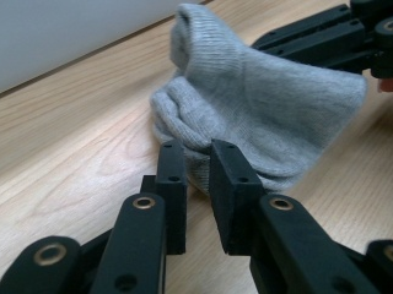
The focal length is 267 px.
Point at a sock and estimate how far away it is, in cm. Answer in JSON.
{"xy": [255, 110], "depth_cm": 10.5}
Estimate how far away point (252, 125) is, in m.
0.101
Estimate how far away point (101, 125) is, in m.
0.135
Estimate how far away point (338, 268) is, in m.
0.047
